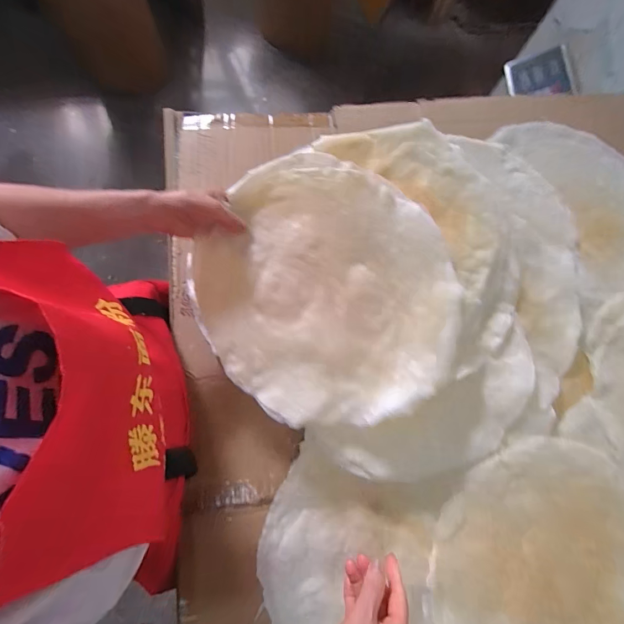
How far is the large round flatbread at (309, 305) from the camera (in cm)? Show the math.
Endpoints: (306, 147), (304, 427)
True size: about 37.0 cm
Apparent size = sqrt((306 - 304)^2 + (427 - 147)^2) = 280 px
Focal length: about 330 px
Distance from the camera = focal length * true size / apparent size = 330 * 37.0 / 280 = 43.6 cm
